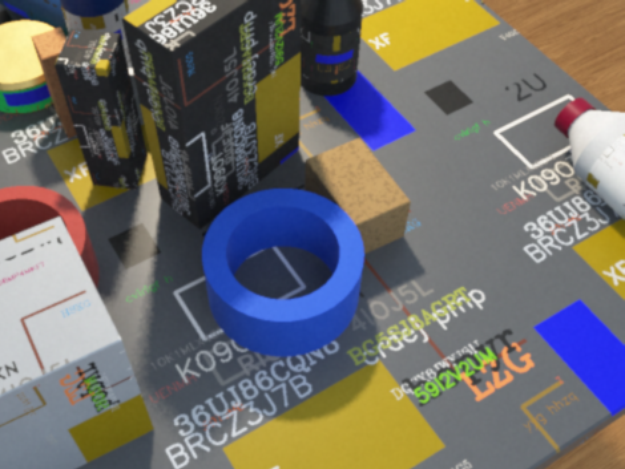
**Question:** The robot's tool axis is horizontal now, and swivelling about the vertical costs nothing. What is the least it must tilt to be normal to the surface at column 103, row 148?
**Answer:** 0°

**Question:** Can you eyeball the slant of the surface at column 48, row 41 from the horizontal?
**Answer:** 0°

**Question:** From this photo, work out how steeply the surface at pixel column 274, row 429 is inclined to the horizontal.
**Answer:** 0°

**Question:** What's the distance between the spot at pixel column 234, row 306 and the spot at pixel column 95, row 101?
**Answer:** 0.174 m

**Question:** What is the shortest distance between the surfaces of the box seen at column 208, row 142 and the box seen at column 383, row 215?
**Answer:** 0.035 m

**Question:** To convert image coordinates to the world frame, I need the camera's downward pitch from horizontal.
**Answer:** 54°

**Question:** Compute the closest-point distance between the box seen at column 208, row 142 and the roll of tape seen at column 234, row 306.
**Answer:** 0.028 m

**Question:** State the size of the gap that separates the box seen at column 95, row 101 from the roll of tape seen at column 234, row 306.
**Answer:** 0.093 m

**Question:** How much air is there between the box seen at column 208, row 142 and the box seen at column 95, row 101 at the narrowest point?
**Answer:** 0.021 m

